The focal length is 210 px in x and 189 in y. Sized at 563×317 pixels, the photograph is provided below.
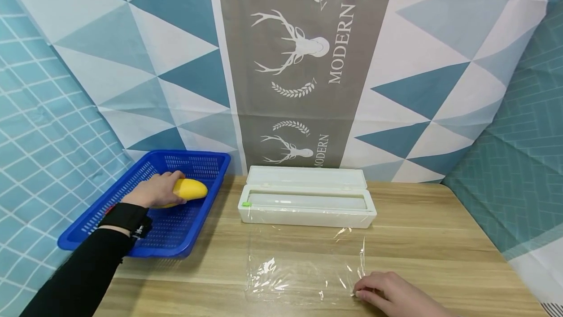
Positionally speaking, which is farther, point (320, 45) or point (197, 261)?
point (197, 261)

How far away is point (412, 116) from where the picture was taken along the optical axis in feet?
1.638

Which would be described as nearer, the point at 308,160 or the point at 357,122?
the point at 357,122

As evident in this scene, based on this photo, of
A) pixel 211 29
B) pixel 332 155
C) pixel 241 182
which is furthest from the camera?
pixel 241 182

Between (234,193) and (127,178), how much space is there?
0.286m

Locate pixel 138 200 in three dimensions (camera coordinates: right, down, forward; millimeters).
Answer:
(-281, 91, 417)

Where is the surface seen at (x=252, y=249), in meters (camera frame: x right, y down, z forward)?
(-0.069, 0.243, 0.501)

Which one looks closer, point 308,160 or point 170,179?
point 170,179

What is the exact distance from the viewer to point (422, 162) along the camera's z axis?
0.612 meters

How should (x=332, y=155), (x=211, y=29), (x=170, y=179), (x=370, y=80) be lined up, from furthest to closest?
(x=332, y=155) → (x=170, y=179) → (x=370, y=80) → (x=211, y=29)

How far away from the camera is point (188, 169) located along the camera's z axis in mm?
688

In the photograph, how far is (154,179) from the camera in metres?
0.503

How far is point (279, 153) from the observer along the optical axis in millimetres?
630

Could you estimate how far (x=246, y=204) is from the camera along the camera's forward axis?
1.685 feet

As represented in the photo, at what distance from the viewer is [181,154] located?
66.4cm

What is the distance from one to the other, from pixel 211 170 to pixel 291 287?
0.434 meters

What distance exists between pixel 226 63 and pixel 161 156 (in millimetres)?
407

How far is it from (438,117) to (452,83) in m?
0.087

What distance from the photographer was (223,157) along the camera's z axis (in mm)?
635

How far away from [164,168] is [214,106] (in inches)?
12.55

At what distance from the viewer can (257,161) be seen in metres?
0.668

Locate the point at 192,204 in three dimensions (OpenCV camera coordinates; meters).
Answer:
(-0.252, 0.145, 0.596)

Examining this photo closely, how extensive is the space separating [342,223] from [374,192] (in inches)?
8.83
